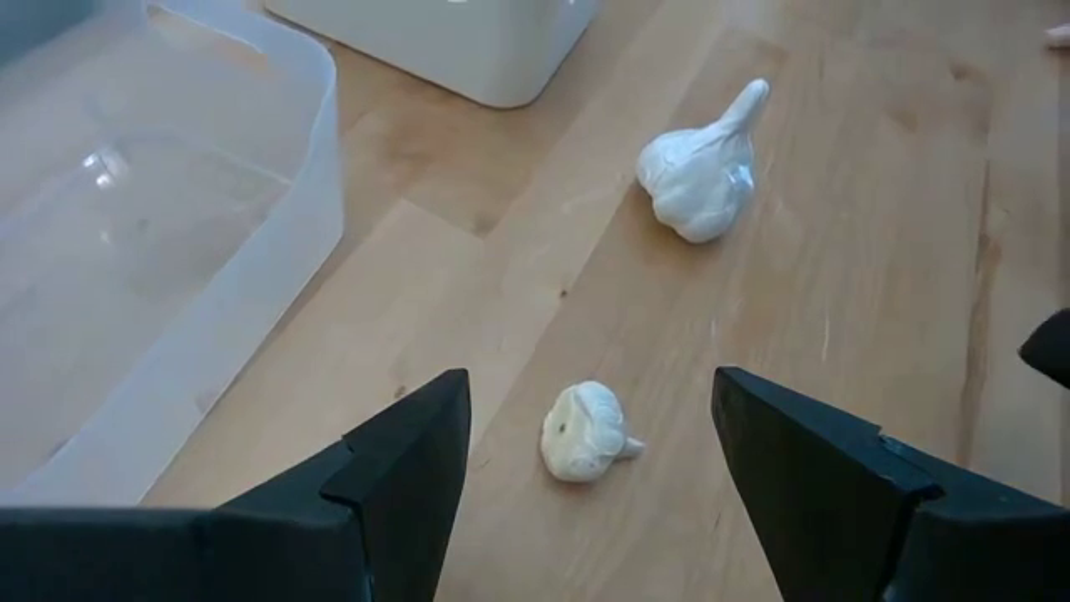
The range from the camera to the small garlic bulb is 19.3 centimeters.
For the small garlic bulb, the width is 3.4 centimeters.
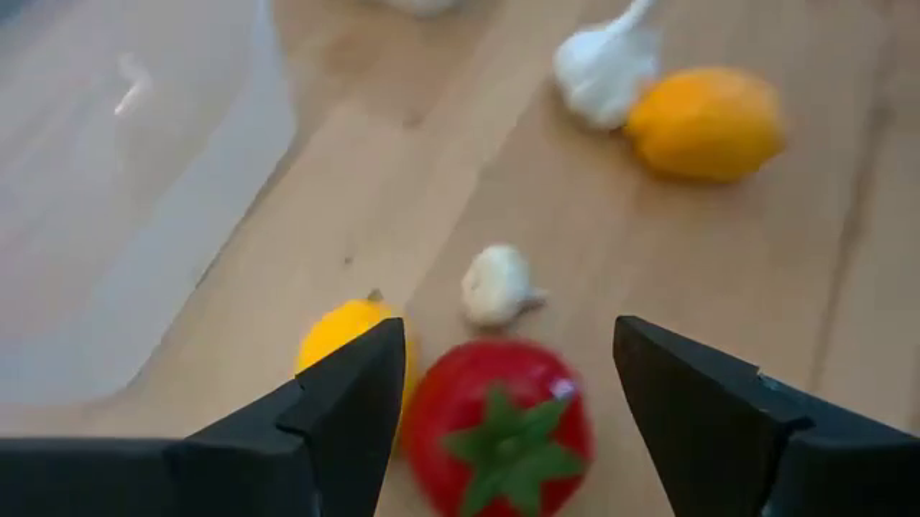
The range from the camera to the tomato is 14.4 centimeters.
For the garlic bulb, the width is 3.5 centimeters.
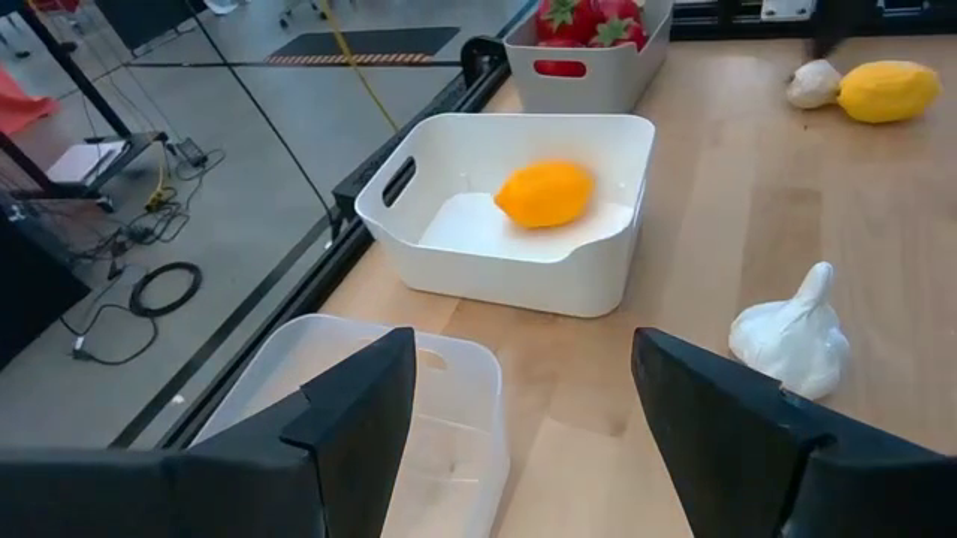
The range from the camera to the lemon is 37.7 centimeters.
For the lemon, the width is 5.4 centimeters.
